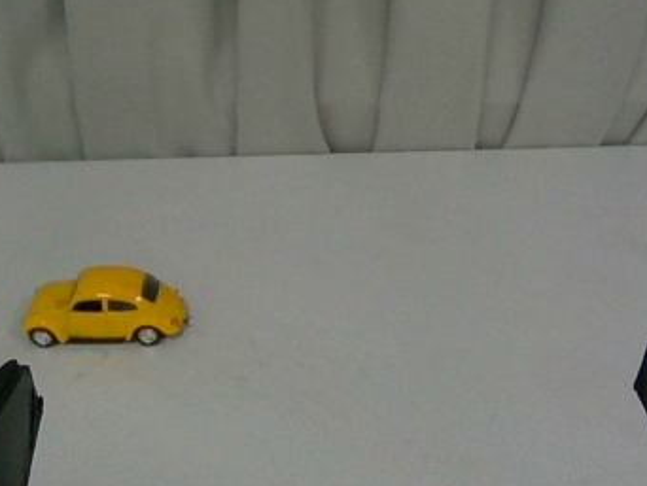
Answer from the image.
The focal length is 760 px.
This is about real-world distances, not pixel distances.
the spot at pixel x=515, y=477 ↔ the spot at pixel x=301, y=118 distance: 13.7 inches
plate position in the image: not in frame
pixel of the beetle toy: x=106, y=307
